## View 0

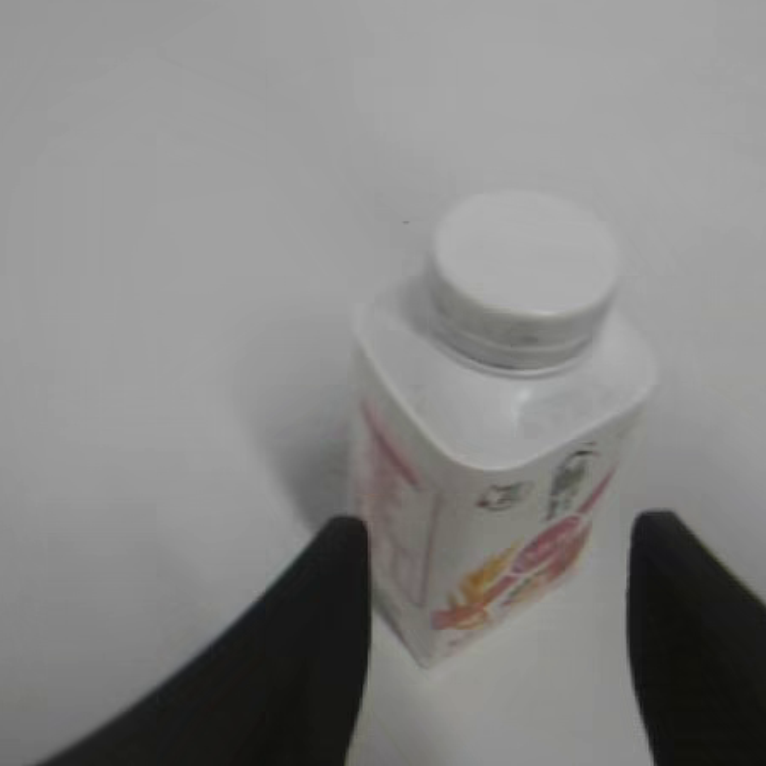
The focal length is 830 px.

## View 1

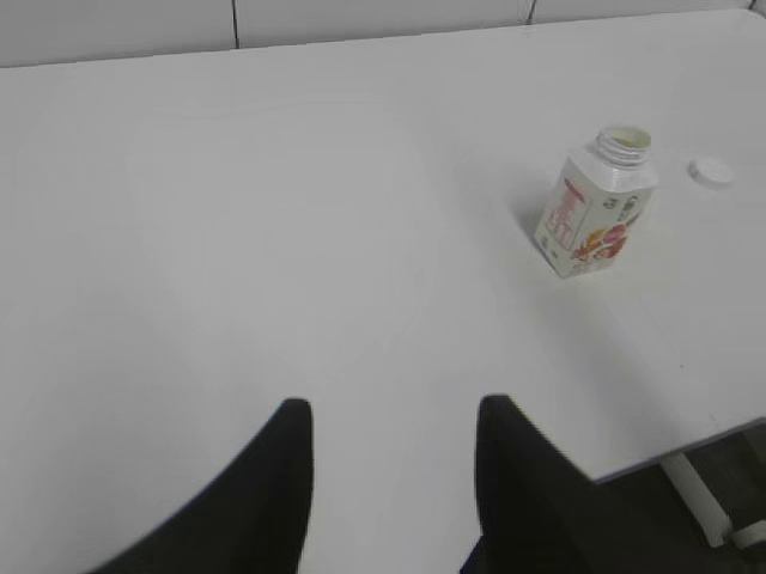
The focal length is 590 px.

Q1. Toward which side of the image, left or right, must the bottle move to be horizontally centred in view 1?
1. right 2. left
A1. 2

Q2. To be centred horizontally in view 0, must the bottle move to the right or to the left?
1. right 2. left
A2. 2

